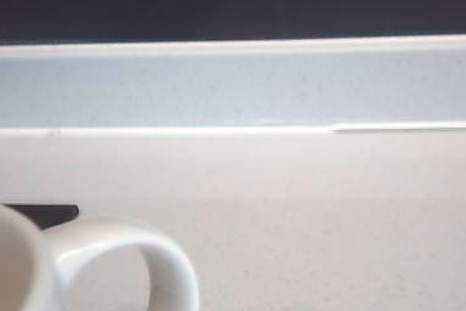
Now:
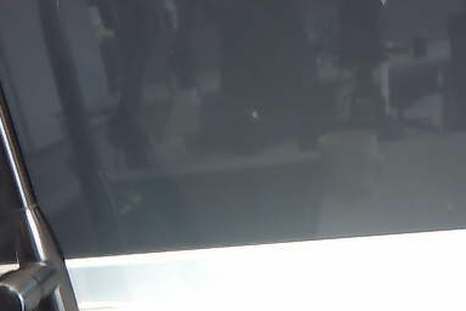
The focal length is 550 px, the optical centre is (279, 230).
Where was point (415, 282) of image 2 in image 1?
[300, 120]
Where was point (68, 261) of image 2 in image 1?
out of view
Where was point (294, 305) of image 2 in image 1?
[110, 145]
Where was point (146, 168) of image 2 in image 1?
out of view
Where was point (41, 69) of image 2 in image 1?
out of view
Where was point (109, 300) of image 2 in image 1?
out of view
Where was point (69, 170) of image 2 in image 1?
out of view
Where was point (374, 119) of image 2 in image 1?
out of view
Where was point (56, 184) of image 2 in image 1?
out of view
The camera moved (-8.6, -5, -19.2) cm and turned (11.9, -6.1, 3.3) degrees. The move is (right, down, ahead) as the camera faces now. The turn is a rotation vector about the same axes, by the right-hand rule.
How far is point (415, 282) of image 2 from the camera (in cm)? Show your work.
In image 1: (300, 120)
Lens distortion: small
Without the rotation = (300, 120) rotated by (-11.9, 6.1, -3.3) degrees = (355, 233)
Parallax in x = 355 - 415 = -60 px
Pixels from centre = 355 - 279 = 76 px
Depth = (focal length · move right - pixels from centre · move ahead) / parallax = (550 · (-8.6) - 76 · (-19.2)) / (-60) = (-4730 - (-1459.2)) / (-60) = -3270.8 / (-60) = 54.5 cm
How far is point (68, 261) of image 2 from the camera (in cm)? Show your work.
In image 1: out of view, so can't triangulate
Estimated depth ≈ 62.4 cm
